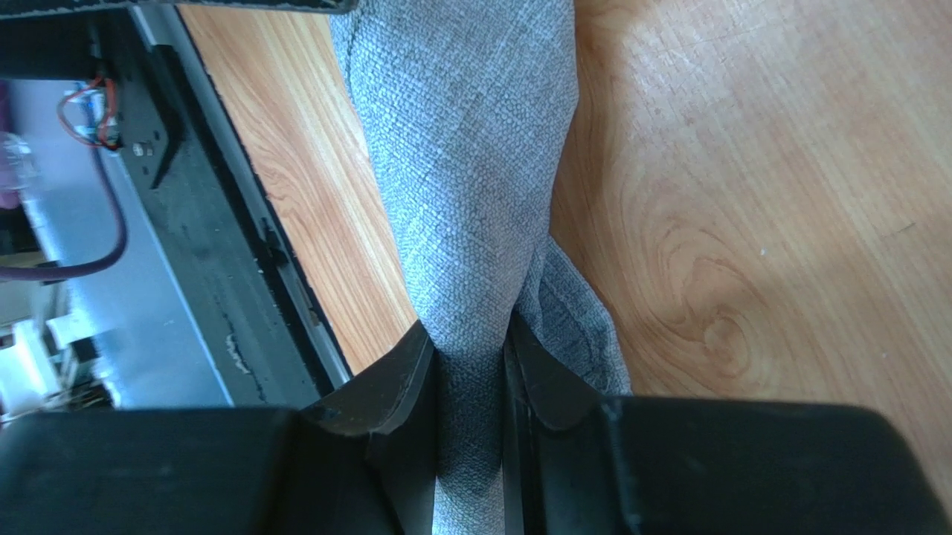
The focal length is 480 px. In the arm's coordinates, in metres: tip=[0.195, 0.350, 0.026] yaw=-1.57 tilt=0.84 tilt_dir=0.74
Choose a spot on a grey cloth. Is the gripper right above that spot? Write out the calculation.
Grey cloth: pixel (481, 167)
Where the gripper would land: (491, 308)
Offset right in the image ~ 0.024 m (measured parallel to the ground, though from here the point appears left of the landing spot)
Offset up in the image ~ 0.050 m
Image right, in the arm's axes = (cos(yaw), sin(yaw)) = (cos(-1.57), sin(-1.57)) = (0.001, -1.000)
Image up, in the arm's axes = (-sin(yaw), cos(yaw)) = (1.000, 0.001)
Move = offset right * image right + offset up * image up = 0.024 * (0.001, -1.000) + 0.050 * (1.000, 0.001) = (0.050, -0.024) m
New position = tip + move = (0.195, 0.350) + (0.050, -0.024) = (0.245, 0.326) m
Length of the move = sqrt(0.050**2 + (-0.024)**2) = 0.055 m
Lined up (within 0.02 m)? 0.055 >= 0.02, so no
